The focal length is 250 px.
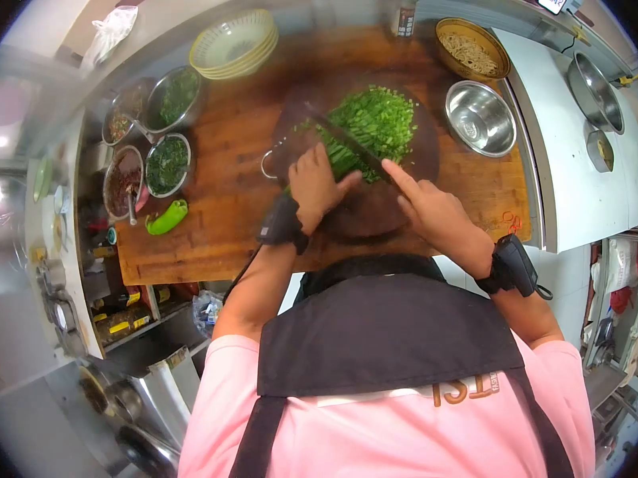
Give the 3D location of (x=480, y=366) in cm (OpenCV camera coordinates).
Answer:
(12.6, 9.8, 14.0)

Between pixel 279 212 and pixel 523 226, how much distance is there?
56.7 cm

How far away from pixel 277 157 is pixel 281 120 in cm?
10.1

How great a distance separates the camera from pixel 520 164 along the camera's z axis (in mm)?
431

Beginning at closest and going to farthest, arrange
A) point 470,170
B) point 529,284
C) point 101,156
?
point 529,284
point 470,170
point 101,156

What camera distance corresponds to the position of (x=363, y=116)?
1.372 feet

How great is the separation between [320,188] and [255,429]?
33.7 centimetres

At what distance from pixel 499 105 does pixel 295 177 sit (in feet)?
1.56

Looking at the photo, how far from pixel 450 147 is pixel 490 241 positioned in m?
0.29

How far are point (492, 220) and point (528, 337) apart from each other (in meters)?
0.32

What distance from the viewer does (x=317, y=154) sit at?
15.97 inches

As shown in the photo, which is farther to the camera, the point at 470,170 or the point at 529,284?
the point at 470,170

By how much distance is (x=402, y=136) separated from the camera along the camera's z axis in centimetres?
41.8

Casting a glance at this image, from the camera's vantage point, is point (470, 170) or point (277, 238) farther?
point (470, 170)

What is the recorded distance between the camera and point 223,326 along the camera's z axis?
259 millimetres

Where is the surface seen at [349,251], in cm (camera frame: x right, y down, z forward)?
(6.1, 2.5, 49.1)

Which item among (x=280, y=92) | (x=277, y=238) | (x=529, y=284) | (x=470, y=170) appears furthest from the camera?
(x=280, y=92)

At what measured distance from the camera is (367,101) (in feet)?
1.37

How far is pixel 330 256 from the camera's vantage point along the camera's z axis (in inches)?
19.93

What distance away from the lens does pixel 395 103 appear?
0.41 metres

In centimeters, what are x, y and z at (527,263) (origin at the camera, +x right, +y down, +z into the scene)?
(22.4, 2.4, 19.1)

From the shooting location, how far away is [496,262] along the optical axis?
216mm

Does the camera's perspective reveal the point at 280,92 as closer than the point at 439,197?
No
